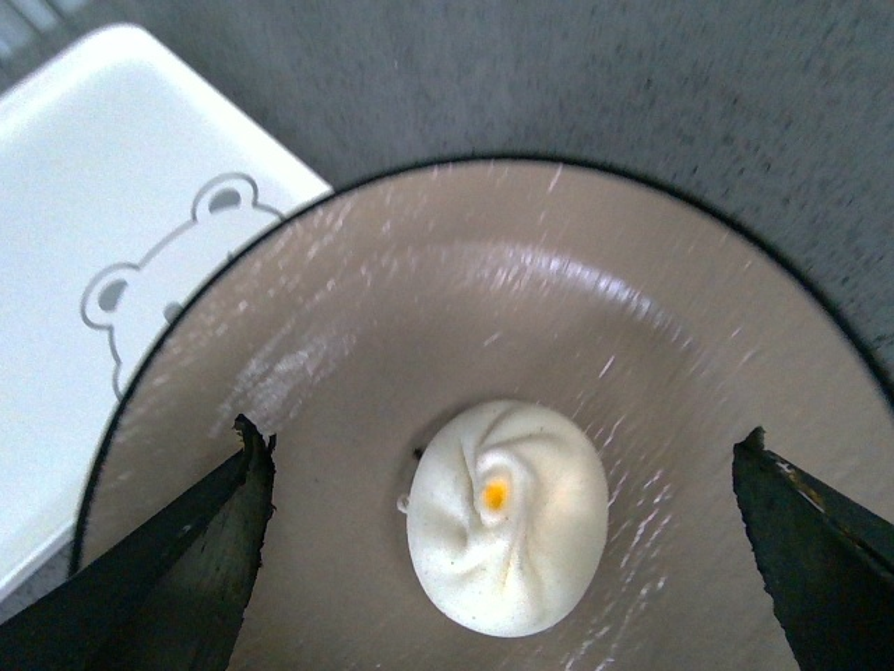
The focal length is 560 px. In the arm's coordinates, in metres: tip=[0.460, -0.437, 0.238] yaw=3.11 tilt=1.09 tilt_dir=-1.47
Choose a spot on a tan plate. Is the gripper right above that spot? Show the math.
Tan plate: at (433, 292)
Going straight down, the gripper lands at: (515, 509)
Offset right in the picture ≈ -0.024 m
Offset up in the picture ≈ 0.076 m
Picture right, in the arm's axes = (cos(yaw), sin(yaw)) = (cos(3.11), sin(3.11)) = (-1.000, 0.032)
Picture up, in the arm's axes = (-sin(yaw), cos(yaw)) = (-0.032, -1.000)
Move = offset right * picture right + offset up * picture up = -0.024 * (-1.000, 0.032) + 0.076 * (-0.032, -1.000) = (0.022, -0.077) m
Target = tip + move = (0.460, -0.437) + (0.022, -0.077) = (0.482, -0.514) m
Distance to move = sqrt(0.022^2 + (-0.077)^2) = 0.080 m
Lined up (within 0.02 m)? 0.080 >= 0.02, so no
